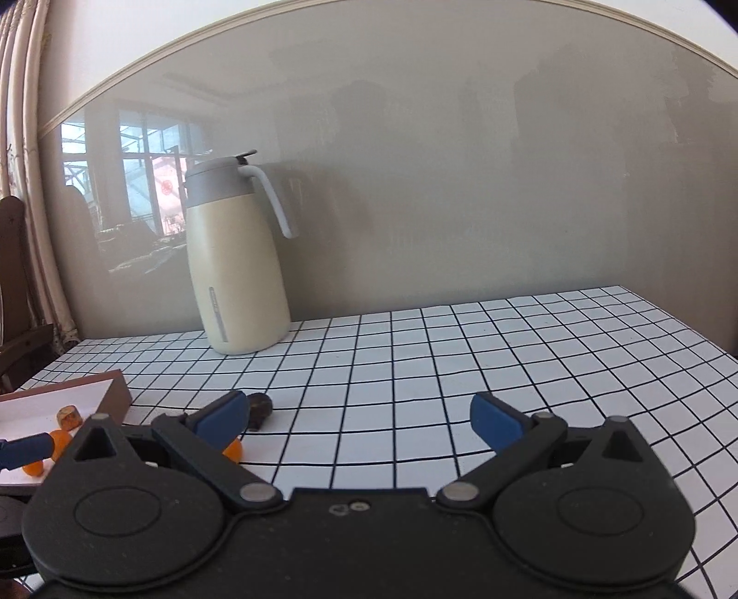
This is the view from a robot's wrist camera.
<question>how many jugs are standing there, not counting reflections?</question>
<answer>there's just one jug.</answer>
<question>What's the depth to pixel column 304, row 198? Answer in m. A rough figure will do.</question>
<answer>approx. 0.51 m</answer>
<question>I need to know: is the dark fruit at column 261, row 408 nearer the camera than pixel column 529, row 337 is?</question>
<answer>yes</answer>
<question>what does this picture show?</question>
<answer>it's a gripper's view of a black-and-white grid tabletop with a cream jug, a shallow box and a few small items in front of a glossy beige wall.</answer>
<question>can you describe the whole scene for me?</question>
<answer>a black gripper with blue pads is facing a white surface with a black grid pattern, and a tall cream jug with a grey top stands near the back. a shallow box with a few small items sits on the left, with a small dark round thing and something orange near the gripper. behind it all is a shiny beige wall panel reflecting a window, with a curtain at the left edge.</answer>
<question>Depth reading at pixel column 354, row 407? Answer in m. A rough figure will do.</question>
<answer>approx. 0.32 m</answer>
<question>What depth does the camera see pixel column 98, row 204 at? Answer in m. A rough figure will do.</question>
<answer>approx. 0.53 m</answer>
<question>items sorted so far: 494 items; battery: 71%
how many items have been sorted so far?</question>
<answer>494 items</answer>
